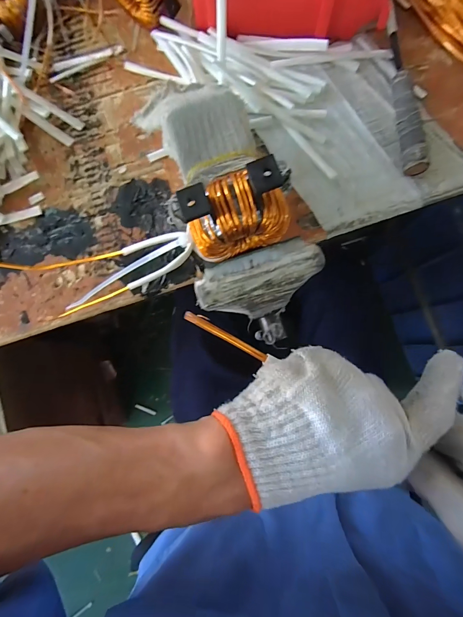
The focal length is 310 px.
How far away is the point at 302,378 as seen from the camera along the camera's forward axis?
17.9 centimetres

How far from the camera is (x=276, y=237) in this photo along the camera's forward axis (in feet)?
0.811

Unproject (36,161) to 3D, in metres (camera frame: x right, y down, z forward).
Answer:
(-0.258, -0.195, 0.411)

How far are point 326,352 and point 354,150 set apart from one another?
0.322 metres

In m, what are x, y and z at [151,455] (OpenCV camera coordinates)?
(-0.044, 0.080, 0.170)

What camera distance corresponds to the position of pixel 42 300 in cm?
39.1

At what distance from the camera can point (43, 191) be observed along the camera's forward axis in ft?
1.328

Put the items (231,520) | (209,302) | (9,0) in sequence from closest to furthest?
(209,302) < (231,520) < (9,0)

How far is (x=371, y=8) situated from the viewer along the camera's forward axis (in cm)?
37.1

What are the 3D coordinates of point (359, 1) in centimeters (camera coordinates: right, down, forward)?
(15.0, -35.9, 36.4)

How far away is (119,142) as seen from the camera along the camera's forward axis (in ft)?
1.352

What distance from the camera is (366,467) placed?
176 mm

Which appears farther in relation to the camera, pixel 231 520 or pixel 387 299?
pixel 387 299

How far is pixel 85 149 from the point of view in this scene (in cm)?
41.3

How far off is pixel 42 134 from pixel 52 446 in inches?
16.72

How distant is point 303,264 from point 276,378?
10.7cm

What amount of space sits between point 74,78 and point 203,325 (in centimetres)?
44.3

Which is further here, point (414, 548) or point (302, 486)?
point (414, 548)

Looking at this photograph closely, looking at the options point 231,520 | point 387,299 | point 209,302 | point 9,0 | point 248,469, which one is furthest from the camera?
point 387,299

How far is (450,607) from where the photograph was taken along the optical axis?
26.8cm

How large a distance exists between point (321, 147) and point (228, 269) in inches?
10.12

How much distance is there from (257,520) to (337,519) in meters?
0.090

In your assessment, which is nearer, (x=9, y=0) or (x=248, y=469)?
(x=248, y=469)
